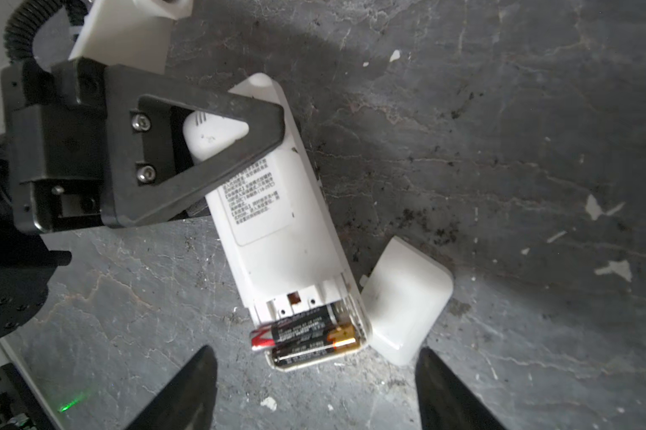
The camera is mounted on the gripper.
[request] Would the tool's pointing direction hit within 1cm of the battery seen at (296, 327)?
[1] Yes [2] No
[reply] 2
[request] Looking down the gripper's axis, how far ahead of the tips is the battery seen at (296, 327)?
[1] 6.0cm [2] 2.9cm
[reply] 2
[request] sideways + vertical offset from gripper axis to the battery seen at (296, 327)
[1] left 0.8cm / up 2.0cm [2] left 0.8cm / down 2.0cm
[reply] 2
